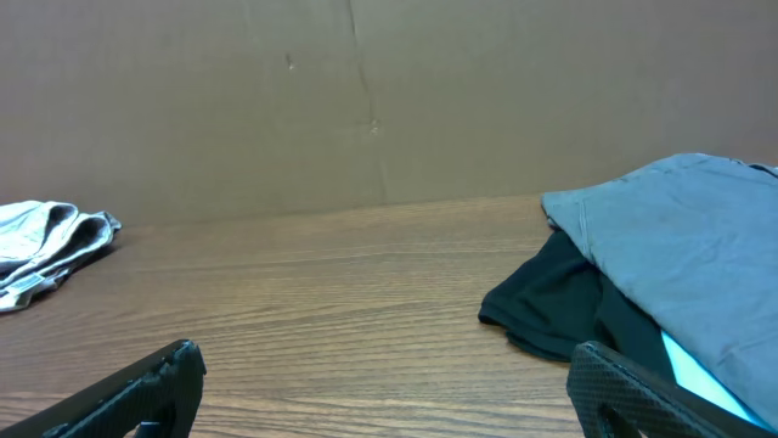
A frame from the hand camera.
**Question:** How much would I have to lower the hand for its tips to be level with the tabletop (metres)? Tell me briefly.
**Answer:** I'd estimate 0.187 m.

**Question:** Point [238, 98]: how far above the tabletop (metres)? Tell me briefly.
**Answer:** Its height is 0.199 m.

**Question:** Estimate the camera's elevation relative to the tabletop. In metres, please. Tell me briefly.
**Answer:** It's 0.258 m up.

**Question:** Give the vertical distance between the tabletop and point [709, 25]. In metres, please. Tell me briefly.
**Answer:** Its height is 0.203 m.

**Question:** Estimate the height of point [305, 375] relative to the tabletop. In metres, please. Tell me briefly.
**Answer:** It's 0.000 m up.

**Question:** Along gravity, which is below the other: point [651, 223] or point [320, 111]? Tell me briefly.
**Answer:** It's point [651, 223].

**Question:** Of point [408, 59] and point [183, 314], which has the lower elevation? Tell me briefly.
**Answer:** It's point [183, 314].

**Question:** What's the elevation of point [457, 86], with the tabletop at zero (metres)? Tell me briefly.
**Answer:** It's 0.172 m up.

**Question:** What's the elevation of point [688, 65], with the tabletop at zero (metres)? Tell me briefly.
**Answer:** It's 0.160 m up.

